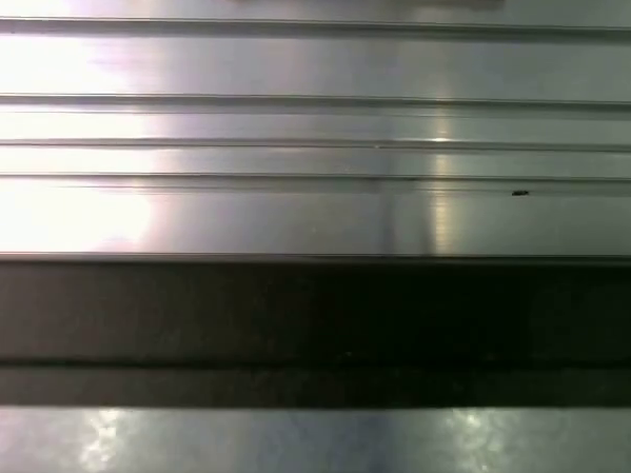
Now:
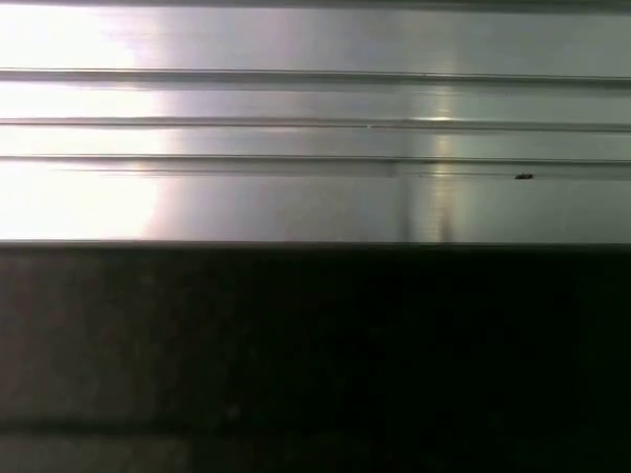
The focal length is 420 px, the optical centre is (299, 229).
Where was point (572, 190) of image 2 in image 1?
[565, 205]
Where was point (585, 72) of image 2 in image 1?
[575, 97]
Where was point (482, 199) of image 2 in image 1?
[482, 214]
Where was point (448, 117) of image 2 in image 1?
[447, 138]
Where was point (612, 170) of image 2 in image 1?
[602, 186]
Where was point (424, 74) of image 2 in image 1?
[426, 99]
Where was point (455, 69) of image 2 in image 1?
[455, 94]
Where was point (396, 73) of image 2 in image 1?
[401, 98]
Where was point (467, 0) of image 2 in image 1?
[465, 31]
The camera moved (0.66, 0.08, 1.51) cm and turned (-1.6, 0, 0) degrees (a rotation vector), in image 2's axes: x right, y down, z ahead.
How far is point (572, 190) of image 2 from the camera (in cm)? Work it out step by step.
In image 1: (565, 205)
Lens distortion: small
Corrected for the turn = (565, 205) rotated by (1.6, 0, 0) degrees = (566, 193)
Disparity in x = 566 - 572 = -6 px, too small to triangulate
Depth by eye: about 20.5 cm
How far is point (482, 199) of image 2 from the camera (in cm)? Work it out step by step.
In image 1: (482, 214)
Lens distortion: small
Corrected for the turn = (482, 214) rotated by (1.6, 0, 0) degrees = (482, 202)
Disparity in y = 202 - 199 = 3 px, too small to triangulate
Depth by eye: about 20.3 cm
